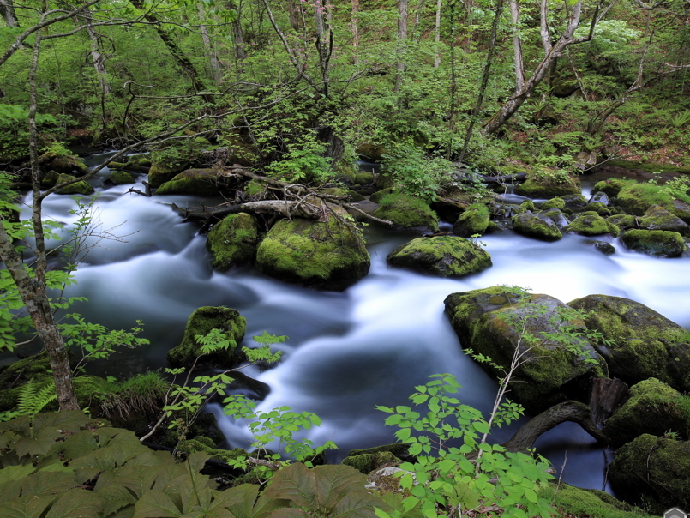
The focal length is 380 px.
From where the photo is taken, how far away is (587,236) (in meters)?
8.75

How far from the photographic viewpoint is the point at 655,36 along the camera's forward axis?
1481cm

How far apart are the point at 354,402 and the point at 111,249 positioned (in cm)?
570

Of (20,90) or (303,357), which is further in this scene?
(20,90)

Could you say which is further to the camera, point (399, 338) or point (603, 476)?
point (399, 338)

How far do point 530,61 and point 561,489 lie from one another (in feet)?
66.8

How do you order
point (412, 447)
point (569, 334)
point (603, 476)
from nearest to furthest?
point (412, 447), point (603, 476), point (569, 334)

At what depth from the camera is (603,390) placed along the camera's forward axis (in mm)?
4089

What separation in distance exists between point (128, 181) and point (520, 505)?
12779 mm

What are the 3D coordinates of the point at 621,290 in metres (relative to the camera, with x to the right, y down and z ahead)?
(5.36, 0.60, 6.90)

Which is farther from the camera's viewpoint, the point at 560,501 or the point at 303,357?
the point at 303,357

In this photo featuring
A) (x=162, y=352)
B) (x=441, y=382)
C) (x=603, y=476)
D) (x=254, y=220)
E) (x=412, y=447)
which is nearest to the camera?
(x=412, y=447)

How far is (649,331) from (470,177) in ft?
21.4

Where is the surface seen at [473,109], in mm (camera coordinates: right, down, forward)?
(3829, -4432, 10662)

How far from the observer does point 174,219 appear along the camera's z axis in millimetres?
9251

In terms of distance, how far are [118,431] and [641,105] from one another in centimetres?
2145

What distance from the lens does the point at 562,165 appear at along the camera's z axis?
1348 centimetres

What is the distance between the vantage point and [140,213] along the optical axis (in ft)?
31.6

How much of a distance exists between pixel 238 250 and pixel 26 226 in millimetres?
3773

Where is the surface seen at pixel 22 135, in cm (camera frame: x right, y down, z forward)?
(-822, -319, 1029)

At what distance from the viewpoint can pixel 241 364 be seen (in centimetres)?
528

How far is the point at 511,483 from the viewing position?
5.92 ft

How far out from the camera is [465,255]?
7386 millimetres
